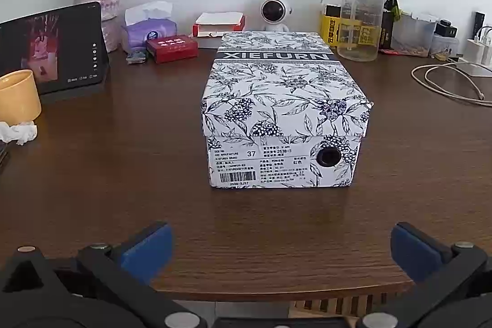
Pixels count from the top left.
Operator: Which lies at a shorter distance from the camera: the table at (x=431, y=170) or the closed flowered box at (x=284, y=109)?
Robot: the closed flowered box
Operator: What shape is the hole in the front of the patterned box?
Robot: Round
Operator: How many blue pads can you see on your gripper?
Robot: There are two blue pads.
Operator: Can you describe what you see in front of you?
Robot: I see a dark brown table with a closed white box, decorated with a plant pattern, standing near the middle. Behind it are various items, including tissue packs, containers and a white cable, with a dark screen and an orange cup on the left. My two gripper fingers with blue pads are at the bottom corners.
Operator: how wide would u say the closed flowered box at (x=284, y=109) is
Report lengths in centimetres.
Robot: 15.8 cm
